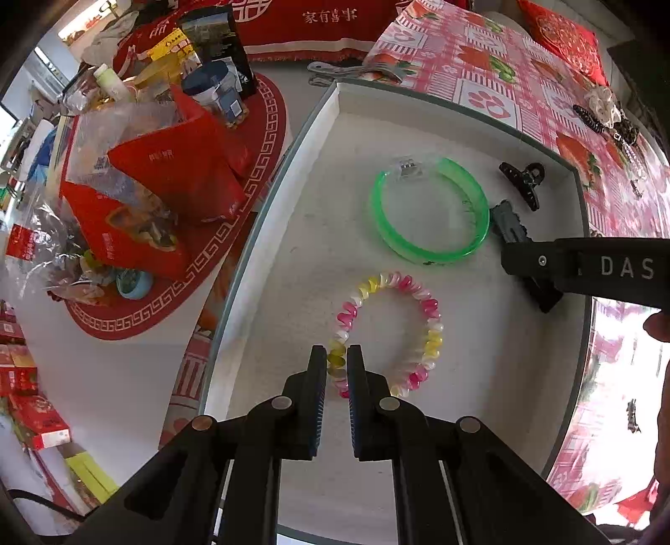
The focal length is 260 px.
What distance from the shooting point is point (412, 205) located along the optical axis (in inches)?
5.96

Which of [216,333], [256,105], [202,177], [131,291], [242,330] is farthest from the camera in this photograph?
[256,105]

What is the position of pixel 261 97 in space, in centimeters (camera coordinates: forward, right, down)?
(44.1, -17.0, -41.8)

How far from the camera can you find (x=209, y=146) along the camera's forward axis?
23.6 centimetres

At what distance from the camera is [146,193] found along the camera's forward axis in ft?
1.058

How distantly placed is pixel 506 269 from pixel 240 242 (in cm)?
15.6

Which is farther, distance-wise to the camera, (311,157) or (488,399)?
(311,157)

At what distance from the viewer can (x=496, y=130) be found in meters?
0.141

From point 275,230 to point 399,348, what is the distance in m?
0.096

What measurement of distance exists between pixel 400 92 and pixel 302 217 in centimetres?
11.9

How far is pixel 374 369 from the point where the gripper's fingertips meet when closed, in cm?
2.3

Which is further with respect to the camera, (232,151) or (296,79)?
(296,79)

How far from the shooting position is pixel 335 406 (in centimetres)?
13.3

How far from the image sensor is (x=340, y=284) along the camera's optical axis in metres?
0.147

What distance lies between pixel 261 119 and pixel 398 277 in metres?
0.472

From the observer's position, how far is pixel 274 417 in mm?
69

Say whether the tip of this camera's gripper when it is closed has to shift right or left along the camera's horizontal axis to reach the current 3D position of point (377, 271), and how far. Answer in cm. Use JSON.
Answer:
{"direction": "right", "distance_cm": 2.3}

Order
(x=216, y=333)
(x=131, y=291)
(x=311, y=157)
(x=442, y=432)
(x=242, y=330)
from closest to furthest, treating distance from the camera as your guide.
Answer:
(x=442, y=432) → (x=216, y=333) → (x=242, y=330) → (x=311, y=157) → (x=131, y=291)

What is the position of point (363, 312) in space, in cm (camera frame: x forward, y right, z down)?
(14.0, 1.4, 1.4)

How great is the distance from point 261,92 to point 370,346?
1.953 feet

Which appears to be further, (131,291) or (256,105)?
(256,105)

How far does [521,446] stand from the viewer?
0.387ft

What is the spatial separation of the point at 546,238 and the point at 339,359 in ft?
0.565

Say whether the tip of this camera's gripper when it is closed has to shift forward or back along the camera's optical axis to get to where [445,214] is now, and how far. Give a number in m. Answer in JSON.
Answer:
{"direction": "forward", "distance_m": 0.020}

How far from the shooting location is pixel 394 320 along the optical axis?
139 mm

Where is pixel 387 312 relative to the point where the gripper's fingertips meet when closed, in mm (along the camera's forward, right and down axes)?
(9, 27, -21)

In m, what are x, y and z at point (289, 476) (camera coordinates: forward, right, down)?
(0.126, -0.030, 0.117)
